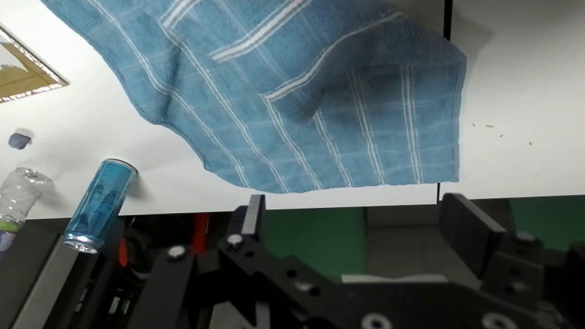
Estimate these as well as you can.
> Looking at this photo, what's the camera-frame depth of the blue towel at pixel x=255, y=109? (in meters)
Looks like 0.434 m.
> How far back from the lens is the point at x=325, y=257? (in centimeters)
Depth: 100.8 cm.
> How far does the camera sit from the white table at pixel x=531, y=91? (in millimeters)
Estimated at 359 mm.
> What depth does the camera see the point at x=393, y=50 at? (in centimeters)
31.9 cm, roughly.
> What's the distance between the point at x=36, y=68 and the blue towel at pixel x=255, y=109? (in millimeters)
Estimated: 296 mm.
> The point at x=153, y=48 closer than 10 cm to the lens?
No.
